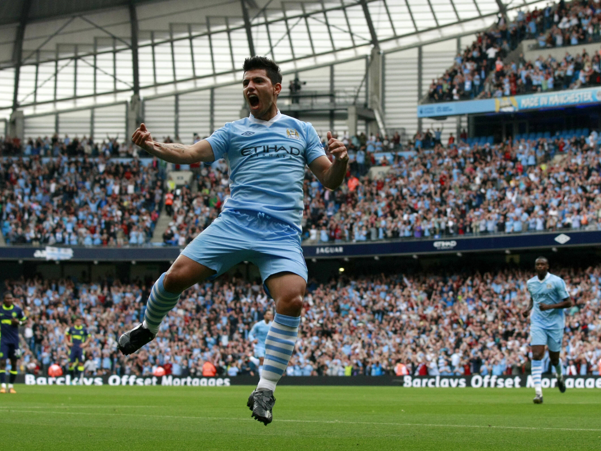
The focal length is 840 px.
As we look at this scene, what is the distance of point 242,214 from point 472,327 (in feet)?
88.4

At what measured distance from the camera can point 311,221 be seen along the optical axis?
4175 centimetres

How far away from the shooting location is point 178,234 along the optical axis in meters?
43.1

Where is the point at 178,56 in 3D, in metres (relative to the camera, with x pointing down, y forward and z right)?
(-10.25, 50.93, -7.39)

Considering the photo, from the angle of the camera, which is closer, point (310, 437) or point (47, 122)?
point (310, 437)

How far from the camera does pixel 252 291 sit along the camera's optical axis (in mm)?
40957

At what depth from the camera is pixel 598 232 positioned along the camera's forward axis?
32691mm

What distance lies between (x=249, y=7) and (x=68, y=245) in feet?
56.1

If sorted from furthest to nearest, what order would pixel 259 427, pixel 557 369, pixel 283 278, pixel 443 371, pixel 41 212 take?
pixel 41 212 → pixel 443 371 → pixel 557 369 → pixel 259 427 → pixel 283 278

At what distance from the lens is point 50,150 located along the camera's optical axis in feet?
156

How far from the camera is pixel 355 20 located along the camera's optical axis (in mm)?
49132

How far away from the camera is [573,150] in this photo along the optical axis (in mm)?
36844

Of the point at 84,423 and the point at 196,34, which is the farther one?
the point at 196,34

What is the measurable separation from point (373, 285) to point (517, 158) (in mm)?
8757

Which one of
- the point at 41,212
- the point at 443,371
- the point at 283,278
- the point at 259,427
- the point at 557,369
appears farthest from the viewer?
the point at 41,212

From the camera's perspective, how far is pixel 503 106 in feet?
132

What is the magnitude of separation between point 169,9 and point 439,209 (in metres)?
20.7

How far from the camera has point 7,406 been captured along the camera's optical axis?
13639 mm

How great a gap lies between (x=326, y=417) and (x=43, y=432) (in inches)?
158

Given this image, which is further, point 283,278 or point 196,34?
point 196,34

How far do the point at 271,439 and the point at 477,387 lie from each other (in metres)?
22.4

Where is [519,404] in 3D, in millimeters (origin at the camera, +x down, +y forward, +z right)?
(3092, 14471, 3781)

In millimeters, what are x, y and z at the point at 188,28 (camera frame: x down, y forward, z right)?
(-11554, 49366, -6560)
